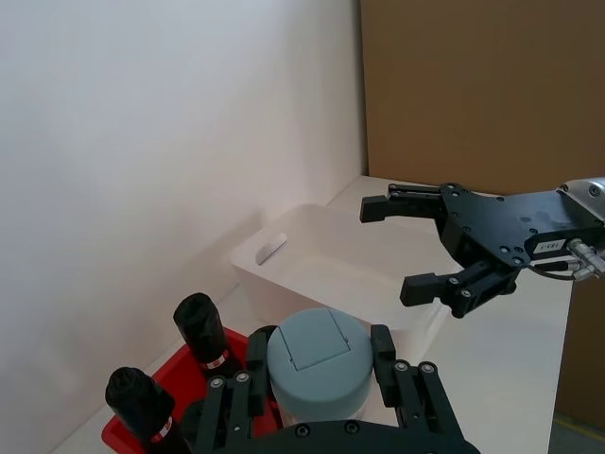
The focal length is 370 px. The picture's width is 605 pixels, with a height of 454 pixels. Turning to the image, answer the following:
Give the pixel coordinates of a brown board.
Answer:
(473, 95)

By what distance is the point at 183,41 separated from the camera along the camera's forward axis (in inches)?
19.47

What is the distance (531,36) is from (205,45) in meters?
0.568

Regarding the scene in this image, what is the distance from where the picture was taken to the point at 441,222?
271mm

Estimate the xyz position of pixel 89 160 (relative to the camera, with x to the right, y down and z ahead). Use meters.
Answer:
(-0.248, -0.071, 0.427)

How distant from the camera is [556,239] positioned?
24.1cm

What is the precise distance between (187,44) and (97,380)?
46.5 centimetres

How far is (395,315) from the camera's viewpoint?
0.571 m

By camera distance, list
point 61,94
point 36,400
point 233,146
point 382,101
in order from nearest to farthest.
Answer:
1. point 61,94
2. point 36,400
3. point 233,146
4. point 382,101

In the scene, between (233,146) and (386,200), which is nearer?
(386,200)

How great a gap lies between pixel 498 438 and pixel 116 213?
520 mm

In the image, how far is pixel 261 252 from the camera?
0.629m

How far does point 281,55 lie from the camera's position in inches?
25.73

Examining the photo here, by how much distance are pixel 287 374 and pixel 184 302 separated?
0.272 metres

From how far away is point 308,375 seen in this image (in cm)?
16.9

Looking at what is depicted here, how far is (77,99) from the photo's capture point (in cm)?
40.4

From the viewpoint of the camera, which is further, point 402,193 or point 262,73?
point 262,73

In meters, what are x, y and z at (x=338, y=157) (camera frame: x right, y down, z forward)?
(0.083, -0.153, 0.894)
